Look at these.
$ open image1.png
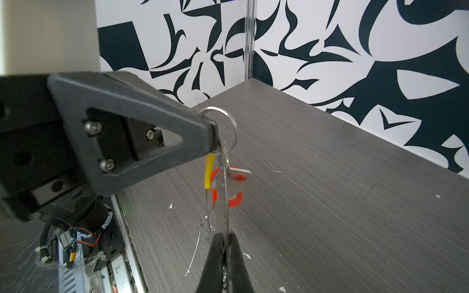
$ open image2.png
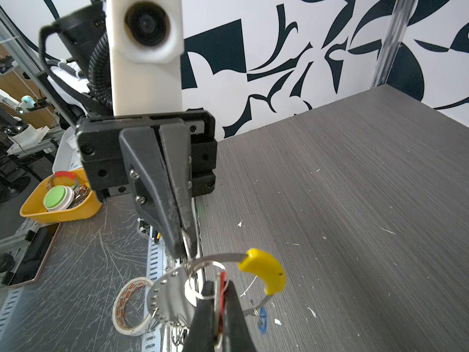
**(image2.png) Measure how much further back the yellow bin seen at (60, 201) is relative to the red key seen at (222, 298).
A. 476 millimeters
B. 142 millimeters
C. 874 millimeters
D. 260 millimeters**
A

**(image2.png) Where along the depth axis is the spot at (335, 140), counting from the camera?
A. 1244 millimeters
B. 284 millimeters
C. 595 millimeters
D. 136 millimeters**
C

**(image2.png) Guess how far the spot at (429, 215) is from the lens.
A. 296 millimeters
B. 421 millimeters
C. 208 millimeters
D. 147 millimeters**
B

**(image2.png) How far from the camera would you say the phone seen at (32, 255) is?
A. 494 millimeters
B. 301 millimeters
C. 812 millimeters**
A

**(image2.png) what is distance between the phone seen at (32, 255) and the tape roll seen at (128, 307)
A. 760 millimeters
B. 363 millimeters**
B

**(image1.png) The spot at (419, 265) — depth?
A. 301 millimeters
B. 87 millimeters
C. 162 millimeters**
A

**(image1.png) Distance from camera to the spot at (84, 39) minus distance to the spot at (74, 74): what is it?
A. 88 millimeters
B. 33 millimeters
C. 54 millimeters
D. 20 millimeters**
D

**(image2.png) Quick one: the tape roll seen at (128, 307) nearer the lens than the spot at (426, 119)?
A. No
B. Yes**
B

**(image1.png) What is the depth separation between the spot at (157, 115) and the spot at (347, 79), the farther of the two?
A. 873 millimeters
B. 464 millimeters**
B

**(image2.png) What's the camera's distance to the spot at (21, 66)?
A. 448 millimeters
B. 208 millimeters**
A

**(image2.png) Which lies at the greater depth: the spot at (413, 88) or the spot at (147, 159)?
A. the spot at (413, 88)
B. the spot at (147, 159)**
A

